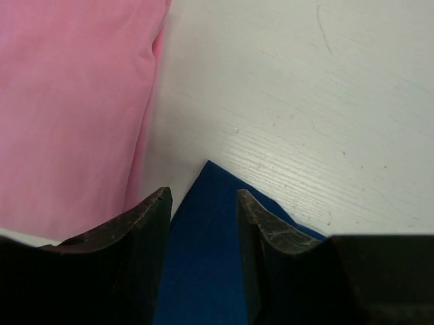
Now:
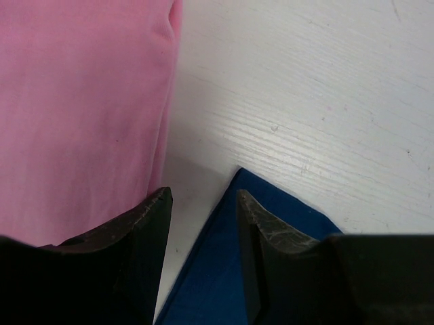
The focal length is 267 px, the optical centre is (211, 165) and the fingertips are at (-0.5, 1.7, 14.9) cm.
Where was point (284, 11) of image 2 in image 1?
[243, 45]
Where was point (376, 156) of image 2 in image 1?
[318, 155]
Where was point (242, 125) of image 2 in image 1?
[209, 128]
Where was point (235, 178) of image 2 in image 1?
[204, 169]
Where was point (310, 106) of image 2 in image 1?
[264, 115]
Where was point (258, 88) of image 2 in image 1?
[222, 100]
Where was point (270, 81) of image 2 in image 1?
[232, 95]
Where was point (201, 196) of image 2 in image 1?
[175, 183]
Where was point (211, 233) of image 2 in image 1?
[184, 213]
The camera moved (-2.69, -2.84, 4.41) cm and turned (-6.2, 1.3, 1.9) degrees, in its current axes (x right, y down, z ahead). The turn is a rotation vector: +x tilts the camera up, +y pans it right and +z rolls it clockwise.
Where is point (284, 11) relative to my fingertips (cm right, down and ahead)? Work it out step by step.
Same point in image 1: (243, 45)
Lens distortion: small
With the camera's turn undone = (243, 45) rotated by (6.2, -1.3, -1.9) degrees = (234, 8)
Shift in x = 234 - 284 = -50 px
Pixels from centre = 234 - 211 = 23 px
Depth = (focal length * move right - pixels from centre * move ahead) / shift = (267 * (-2.69) - 23 * 4.41) / (-50) = (-718.23 - 101.43) / (-50) = -819.66 / (-50) = 16.4 cm
Right of the camera = (x - centre x) * depth / focal length = (284 - 211) * 16.4 / 267 = 4.5 cm
Down from the camera = (y - centre y) * depth / focal length = (11 - 165) * 16.4 / 267 = -9.5 cm
Offset = (right, down, depth) - fingertips = (4.5, -9.5, 16.4) - (-0.5, 1.7, 14.9) = (5.0, -11.2, 1.5) cm
Between the fingers? no
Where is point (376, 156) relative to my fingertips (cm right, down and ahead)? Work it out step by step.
Same point in image 1: (318, 155)
Lens distortion: small
With the camera's turn undone = (318, 155) rotated by (6.2, -1.3, -1.9) degrees = (311, 123)
Shift in x = 311 - 376 = -65 px
Pixels from centre = 311 - 211 = 100 px
Depth = (focal length * move right - pixels from centre * move ahead) / shift = (267 * (-2.69) - 100 * 4.41) / (-65) = (-718.23 - 441) / (-65) = -1159.23 / (-65) = 17.8 cm
Right of the camera = (x - centre x) * depth / focal length = (376 - 211) * 17.8 / 267 = 11.0 cm
Down from the camera = (y - centre y) * depth / focal length = (156 - 165) * 17.8 / 267 = -0.6 cm
Offset = (right, down, depth) - fingertips = (11.0, -0.6, 17.8) - (-0.5, 1.7, 14.9) = (11.5, -2.3, 2.9) cm
Between the fingers? no
